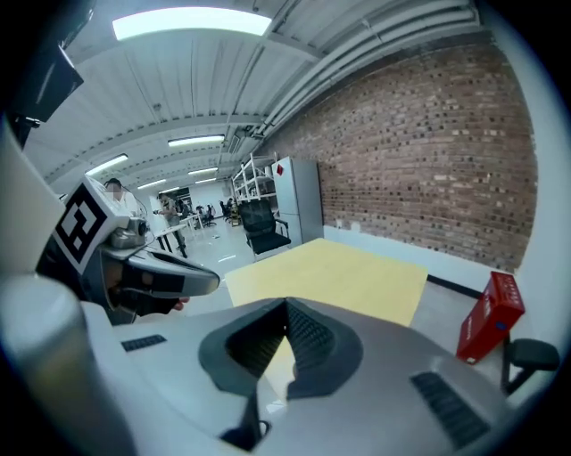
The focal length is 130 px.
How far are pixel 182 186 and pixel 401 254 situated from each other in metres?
6.432

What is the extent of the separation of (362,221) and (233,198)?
14.846 ft

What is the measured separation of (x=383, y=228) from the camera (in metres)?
1.418

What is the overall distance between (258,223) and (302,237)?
69.1 centimetres

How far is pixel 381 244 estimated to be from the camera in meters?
1.478

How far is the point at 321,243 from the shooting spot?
0.736 m

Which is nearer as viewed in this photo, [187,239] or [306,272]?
[306,272]

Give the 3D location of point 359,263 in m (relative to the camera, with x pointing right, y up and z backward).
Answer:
(0.290, -0.136, -0.487)

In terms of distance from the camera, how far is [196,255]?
8.572ft

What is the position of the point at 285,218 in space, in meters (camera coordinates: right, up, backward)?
(-0.029, 0.166, -2.170)

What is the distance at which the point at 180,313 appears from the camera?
1.103 metres

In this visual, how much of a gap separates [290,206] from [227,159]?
373.2 cm

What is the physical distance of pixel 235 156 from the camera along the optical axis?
402.7cm

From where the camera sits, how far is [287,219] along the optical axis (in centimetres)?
211.3

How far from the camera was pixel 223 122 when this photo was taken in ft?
6.759

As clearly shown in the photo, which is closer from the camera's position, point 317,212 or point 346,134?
point 346,134

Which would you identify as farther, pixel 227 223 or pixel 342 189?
pixel 227 223

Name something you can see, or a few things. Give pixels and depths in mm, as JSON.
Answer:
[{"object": "table", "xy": [339, 277], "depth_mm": 428}]
